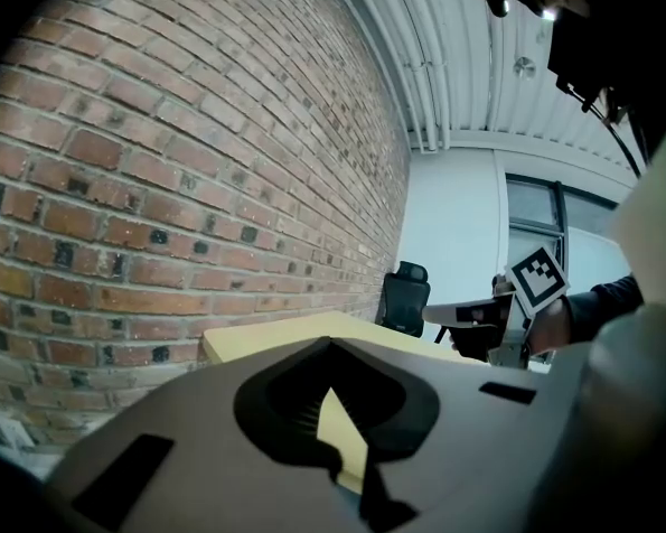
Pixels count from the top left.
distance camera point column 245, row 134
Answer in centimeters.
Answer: Maybe 30 centimeters.
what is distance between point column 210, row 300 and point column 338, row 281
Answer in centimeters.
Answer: Around 57 centimeters, point to point.
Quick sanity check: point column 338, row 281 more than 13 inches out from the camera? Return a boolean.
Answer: true
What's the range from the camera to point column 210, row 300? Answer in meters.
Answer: Roughly 0.33 meters.
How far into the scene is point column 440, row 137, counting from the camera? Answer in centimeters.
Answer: It's about 154 centimeters away.
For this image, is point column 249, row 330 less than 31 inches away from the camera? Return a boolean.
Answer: true
